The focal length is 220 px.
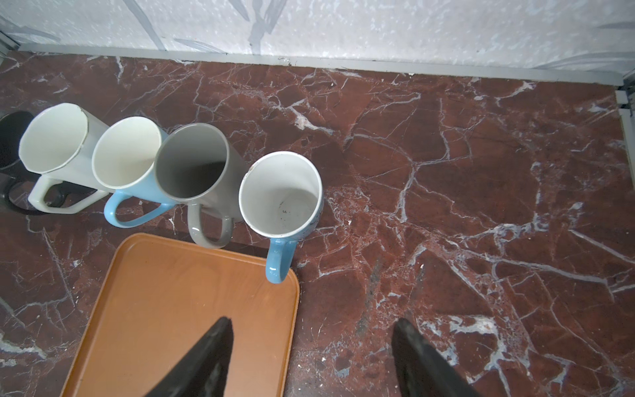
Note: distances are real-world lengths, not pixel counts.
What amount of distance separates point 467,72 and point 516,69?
3.07 inches

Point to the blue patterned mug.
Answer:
[281, 196]

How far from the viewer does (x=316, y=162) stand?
33.4cm

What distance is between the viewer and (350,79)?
0.366m

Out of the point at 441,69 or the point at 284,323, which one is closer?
the point at 284,323

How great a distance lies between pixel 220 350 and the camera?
0.082m

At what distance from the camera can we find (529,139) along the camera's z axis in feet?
1.010

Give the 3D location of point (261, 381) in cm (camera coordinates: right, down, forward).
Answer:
(-5.6, 20.1, 26.3)

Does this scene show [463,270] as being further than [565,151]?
No

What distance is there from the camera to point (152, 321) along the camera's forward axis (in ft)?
0.972

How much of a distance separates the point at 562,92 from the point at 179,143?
20.30 inches

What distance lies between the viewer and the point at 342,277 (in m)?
0.288

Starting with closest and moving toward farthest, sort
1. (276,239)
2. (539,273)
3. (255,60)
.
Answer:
(276,239) < (539,273) < (255,60)

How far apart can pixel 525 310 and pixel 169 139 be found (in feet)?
1.425

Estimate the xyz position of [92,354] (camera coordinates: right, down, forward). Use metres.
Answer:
(-0.286, 0.191, 0.294)

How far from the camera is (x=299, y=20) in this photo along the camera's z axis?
0.356m

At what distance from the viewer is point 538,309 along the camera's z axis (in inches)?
10.06

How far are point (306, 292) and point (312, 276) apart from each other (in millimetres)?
20
